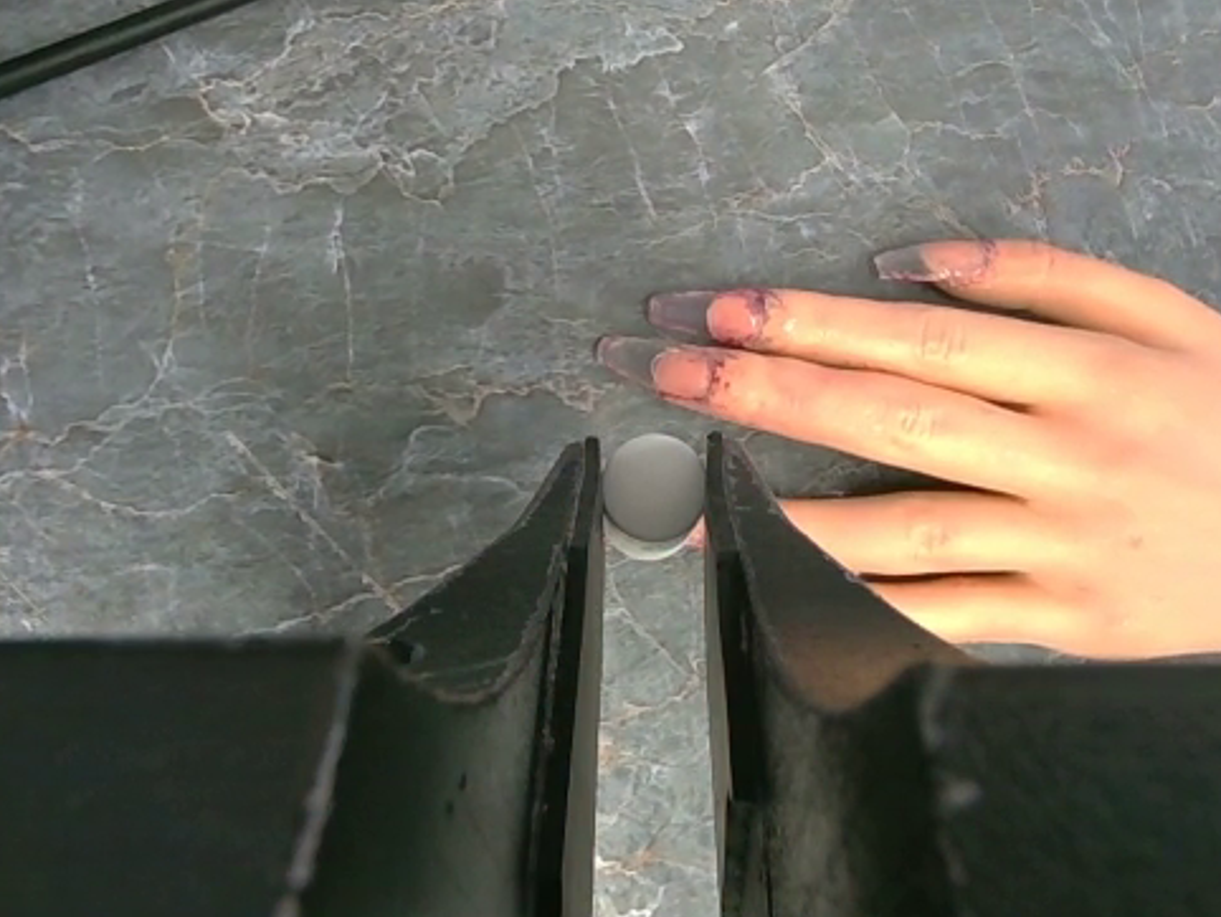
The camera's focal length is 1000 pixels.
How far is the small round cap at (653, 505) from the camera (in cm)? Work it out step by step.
Real size ~ 1.7 cm
Edge pixels: (653, 434), (653, 561)
Apparent size = 561 - 434 = 127 px
Distance from the camera = focal length * real size / apparent size = 1000 * 1.7 / 127 = 13.4 cm
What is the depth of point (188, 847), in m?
0.03
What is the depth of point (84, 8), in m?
0.17
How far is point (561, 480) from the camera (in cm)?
12.9
